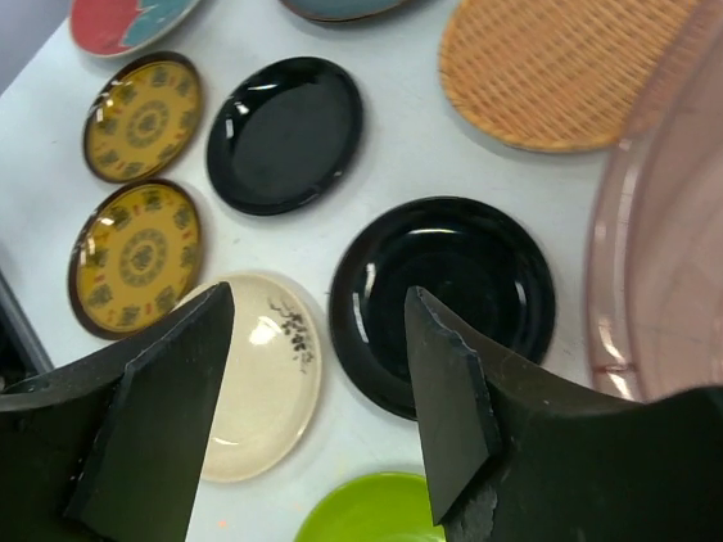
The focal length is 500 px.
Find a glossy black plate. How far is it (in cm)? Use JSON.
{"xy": [457, 247], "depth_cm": 34.5}
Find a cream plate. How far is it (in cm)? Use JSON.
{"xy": [271, 380], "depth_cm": 37.4}
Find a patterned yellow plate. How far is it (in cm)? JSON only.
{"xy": [138, 249], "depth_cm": 46.5}
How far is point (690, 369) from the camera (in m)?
0.277
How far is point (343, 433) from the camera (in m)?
0.342
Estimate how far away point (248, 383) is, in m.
0.381
